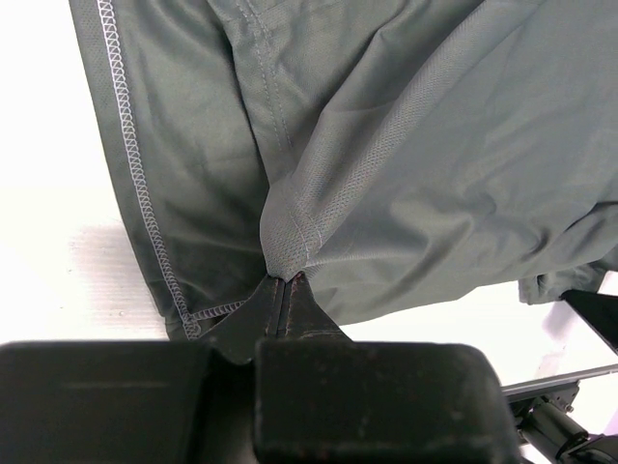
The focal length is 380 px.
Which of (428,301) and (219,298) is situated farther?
(428,301)

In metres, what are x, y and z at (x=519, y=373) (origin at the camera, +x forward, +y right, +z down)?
(0.493, 0.286, 0.181)

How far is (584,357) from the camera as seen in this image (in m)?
0.556

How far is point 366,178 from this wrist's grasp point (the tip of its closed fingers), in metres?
0.091

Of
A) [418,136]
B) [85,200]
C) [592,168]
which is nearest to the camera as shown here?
[85,200]

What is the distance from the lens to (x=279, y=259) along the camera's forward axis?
0.150 meters

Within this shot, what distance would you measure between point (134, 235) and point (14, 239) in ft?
0.196

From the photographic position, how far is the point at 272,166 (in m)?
0.233

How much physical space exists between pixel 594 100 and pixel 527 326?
0.263 metres

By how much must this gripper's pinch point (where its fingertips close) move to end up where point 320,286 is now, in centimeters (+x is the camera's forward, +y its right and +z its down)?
(14.0, 1.9, 2.2)

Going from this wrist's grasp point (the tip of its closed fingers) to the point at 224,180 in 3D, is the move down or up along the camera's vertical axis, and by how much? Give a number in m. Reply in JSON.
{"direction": "up", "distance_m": 0.051}

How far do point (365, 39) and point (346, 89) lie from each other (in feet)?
0.108

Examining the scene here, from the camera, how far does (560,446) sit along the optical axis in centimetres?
47.3

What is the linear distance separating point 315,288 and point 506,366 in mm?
333

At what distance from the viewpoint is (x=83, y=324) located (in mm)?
234

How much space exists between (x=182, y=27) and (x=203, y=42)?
0.039ft

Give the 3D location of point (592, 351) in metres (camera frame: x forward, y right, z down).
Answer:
(0.559, 0.434, 0.172)

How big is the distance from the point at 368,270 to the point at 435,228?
6.7cm

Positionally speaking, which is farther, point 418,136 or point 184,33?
point 418,136

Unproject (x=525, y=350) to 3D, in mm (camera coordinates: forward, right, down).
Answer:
(477, 285, 145)

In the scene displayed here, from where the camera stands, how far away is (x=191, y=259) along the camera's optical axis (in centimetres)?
24.2

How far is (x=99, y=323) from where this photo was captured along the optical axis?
238 millimetres

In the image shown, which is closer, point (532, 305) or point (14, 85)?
point (14, 85)

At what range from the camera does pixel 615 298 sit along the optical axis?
41.3cm

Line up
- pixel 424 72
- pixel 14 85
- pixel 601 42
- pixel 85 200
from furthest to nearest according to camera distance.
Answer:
pixel 601 42 → pixel 424 72 → pixel 85 200 → pixel 14 85

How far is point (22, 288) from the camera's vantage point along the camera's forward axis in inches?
8.33

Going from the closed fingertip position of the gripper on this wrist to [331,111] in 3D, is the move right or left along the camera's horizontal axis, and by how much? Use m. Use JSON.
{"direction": "right", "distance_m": 0.023}
